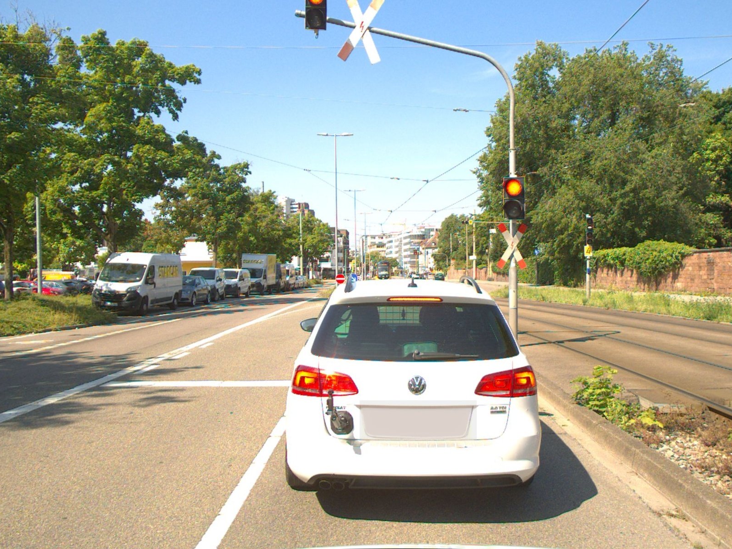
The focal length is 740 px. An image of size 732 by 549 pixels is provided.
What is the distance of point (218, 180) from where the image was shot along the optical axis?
183 feet

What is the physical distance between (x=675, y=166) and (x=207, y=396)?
5147cm

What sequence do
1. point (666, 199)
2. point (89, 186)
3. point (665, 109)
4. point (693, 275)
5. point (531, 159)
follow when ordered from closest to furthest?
point (693, 275), point (89, 186), point (666, 199), point (665, 109), point (531, 159)

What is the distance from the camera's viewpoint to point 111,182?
102 feet

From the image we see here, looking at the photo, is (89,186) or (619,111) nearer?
(89,186)

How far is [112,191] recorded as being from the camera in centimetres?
3292

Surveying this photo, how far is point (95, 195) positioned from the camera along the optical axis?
33.4 m

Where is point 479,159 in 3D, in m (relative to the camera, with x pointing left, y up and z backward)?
(-9.19, 8.82, -59.28)

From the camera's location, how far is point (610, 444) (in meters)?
6.52

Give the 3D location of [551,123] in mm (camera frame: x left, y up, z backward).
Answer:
(-13839, 10758, -54629)

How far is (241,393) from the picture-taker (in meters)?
9.50

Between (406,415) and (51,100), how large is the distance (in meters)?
24.5

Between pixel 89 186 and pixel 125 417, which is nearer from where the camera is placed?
pixel 125 417

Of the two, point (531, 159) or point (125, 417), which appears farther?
point (531, 159)

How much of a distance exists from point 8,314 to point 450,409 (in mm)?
21384

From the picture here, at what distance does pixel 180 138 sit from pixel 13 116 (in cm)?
1198

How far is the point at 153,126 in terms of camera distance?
32980mm

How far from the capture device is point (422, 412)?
4424 millimetres

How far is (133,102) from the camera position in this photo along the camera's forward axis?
113 ft

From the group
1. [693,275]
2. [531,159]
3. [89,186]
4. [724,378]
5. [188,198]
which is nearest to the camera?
[724,378]

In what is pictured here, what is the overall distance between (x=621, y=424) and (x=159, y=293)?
28028 millimetres

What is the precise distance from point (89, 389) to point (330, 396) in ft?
21.1

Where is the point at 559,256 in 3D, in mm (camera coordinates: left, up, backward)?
(-14482, 1271, -54608)
